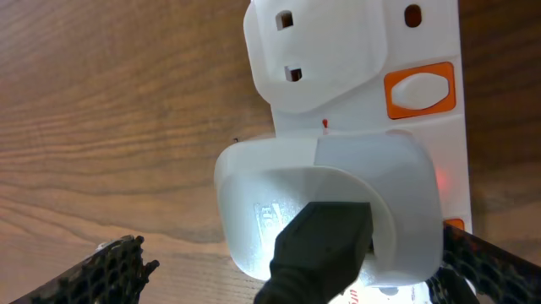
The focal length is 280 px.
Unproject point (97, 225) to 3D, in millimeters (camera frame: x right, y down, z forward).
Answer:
(-139, 61, 222)

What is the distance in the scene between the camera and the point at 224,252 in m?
0.172

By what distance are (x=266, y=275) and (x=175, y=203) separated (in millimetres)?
106

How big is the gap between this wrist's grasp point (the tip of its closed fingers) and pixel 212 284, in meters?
0.111

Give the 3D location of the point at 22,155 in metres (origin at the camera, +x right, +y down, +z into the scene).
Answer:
(-0.219, 0.004, 0.242)

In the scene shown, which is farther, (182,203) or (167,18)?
(182,203)

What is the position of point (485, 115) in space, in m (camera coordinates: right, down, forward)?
(0.081, -0.013, 0.101)

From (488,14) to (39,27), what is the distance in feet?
0.848

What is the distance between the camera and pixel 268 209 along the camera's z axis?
8.3 cm

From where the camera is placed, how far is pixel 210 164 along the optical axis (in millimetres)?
159

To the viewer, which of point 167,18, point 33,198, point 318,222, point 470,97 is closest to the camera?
point 318,222

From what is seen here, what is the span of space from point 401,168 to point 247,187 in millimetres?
43

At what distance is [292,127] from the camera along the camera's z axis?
0.348 feet

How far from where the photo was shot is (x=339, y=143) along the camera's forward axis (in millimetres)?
75

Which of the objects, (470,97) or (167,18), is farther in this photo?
(167,18)

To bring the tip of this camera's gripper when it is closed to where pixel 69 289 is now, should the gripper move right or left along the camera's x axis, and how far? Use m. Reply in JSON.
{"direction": "left", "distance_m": 0.047}

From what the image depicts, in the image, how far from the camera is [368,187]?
0.067 metres

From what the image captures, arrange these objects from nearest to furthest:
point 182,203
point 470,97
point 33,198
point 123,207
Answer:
point 470,97 → point 182,203 → point 123,207 → point 33,198

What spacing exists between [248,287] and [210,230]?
0.143 ft

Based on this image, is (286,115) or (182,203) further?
(182,203)

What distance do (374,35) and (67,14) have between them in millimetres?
194

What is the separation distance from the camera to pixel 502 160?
0.336 feet

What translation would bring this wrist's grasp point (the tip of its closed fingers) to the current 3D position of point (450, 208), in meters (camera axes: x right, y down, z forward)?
(0.064, -0.015, 0.000)

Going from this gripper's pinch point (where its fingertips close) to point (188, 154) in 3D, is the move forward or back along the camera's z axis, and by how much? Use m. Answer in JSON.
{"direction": "forward", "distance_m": 0.069}

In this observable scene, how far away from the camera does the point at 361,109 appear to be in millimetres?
93

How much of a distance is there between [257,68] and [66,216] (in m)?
0.236

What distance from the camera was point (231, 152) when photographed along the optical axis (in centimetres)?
8.8
